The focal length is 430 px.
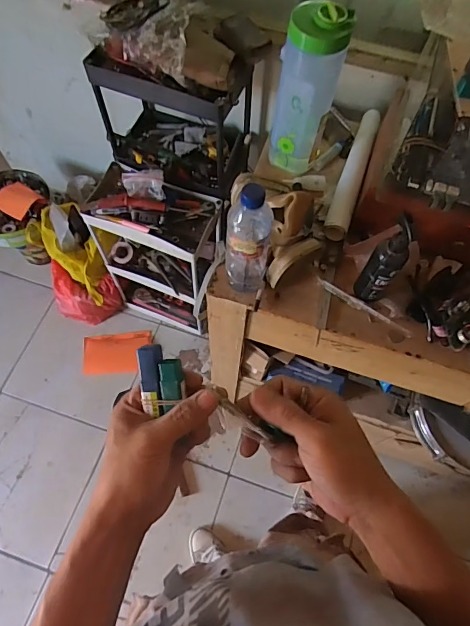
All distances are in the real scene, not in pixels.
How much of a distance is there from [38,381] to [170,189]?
31.44 inches

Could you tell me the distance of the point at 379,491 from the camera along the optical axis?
1.047ft

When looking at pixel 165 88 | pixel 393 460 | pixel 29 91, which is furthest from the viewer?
pixel 393 460

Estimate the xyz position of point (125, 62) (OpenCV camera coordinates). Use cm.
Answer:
(-22.3, -51.1, 87.0)

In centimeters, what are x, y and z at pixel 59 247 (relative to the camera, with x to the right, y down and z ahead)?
(-51.7, -19.5, 126.1)

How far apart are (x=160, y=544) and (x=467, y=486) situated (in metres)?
0.91

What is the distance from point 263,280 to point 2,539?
109.1cm

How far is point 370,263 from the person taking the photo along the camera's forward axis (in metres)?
0.68

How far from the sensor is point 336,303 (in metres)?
0.73

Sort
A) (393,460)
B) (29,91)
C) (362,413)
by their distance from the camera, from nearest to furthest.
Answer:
1. (362,413)
2. (29,91)
3. (393,460)

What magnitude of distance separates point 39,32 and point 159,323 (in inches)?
34.84

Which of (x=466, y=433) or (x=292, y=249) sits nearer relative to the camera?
(x=292, y=249)

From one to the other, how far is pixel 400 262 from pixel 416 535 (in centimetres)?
41.2

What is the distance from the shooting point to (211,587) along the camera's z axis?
1.282 ft

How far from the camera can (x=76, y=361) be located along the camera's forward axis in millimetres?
1427

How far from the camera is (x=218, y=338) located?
35.28 inches

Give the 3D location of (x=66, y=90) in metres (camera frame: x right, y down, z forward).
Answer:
(-0.473, -0.625, 1.198)

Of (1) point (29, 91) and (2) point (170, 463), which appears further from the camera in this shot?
(1) point (29, 91)

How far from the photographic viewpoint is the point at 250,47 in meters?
0.85

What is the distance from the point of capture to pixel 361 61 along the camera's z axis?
905 mm

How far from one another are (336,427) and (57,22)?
3.743ft

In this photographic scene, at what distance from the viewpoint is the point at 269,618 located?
1.062ft
